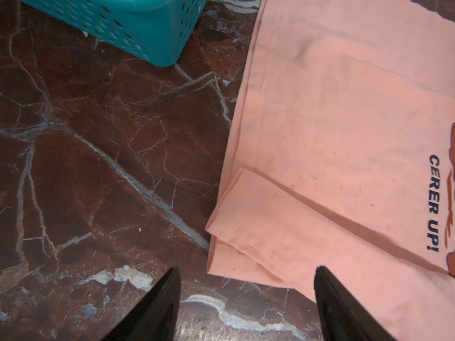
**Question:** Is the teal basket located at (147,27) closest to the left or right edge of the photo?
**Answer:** Left.

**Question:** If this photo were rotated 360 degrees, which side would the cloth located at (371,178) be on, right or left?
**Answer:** Right.

